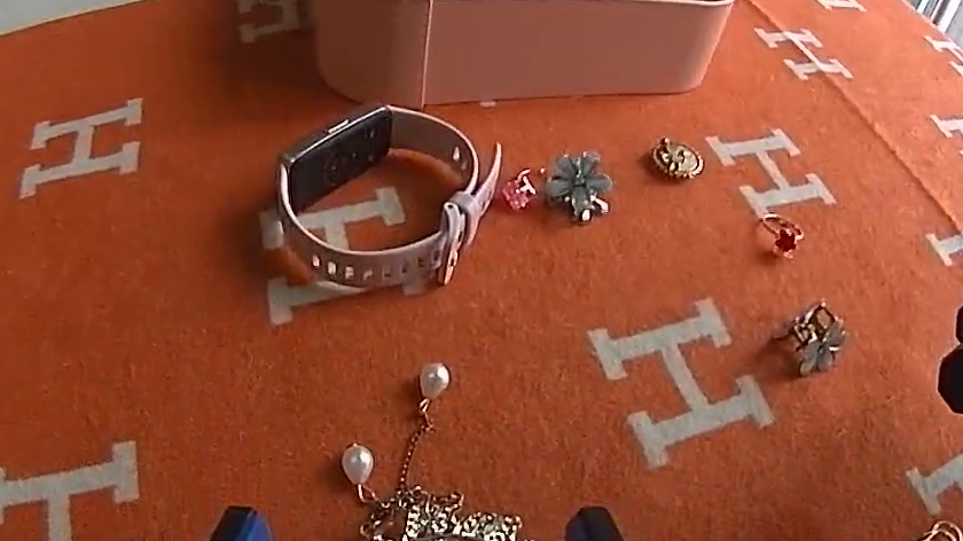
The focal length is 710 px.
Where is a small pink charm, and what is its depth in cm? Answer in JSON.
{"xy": [519, 189], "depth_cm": 22.5}
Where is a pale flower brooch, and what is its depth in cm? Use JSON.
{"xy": [579, 186], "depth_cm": 22.2}
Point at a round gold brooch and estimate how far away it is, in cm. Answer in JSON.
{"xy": [674, 161], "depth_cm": 24.2}
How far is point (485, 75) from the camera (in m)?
0.252
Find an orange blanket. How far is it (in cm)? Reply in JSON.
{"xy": [118, 413], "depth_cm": 17.7}
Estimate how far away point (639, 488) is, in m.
0.175
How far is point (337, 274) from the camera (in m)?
0.200
